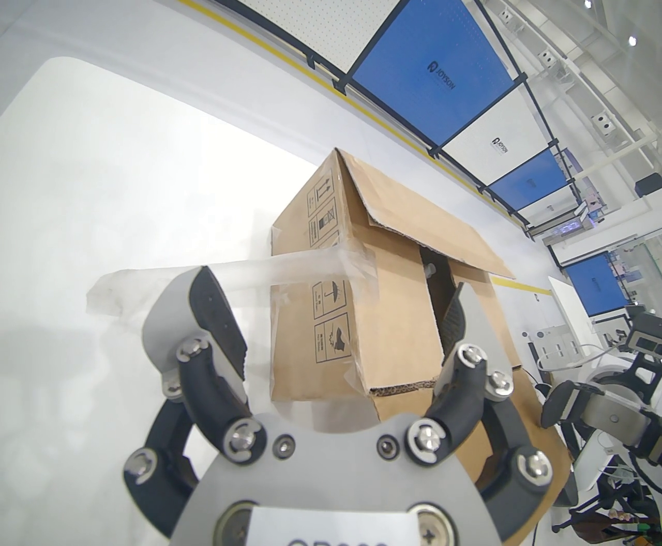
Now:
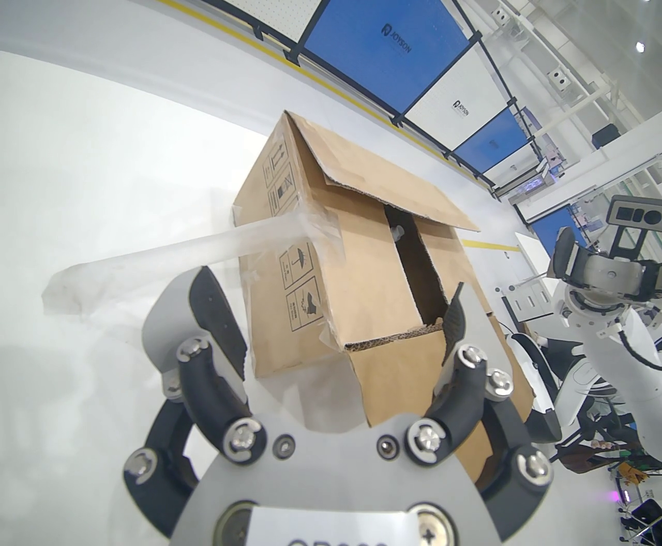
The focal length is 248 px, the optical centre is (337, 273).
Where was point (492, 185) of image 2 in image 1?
[526, 223]
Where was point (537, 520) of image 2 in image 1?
out of view
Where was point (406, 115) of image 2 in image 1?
[444, 147]
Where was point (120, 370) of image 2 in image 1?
[148, 376]
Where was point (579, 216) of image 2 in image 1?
[617, 264]
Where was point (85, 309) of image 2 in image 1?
[125, 312]
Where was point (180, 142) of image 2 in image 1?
[231, 164]
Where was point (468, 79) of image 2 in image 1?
[510, 118]
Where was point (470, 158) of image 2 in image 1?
[505, 194]
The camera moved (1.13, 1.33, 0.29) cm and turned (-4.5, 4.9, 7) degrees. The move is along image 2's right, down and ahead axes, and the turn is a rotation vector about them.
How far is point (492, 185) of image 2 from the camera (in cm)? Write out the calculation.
Match in image 1: (526, 223)
Lens distortion: small
Corrected for the turn = (526, 223) rotated by (4.5, -4.9, -7) degrees = (490, 185)
Shift in x = 490 - 492 = -2 px, too small to triangulate
Depth by eye: about 511.5 cm
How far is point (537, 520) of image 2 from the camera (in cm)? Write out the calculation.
Match in image 1: out of view, so can't triangulate
Depth by eye: about 149.4 cm
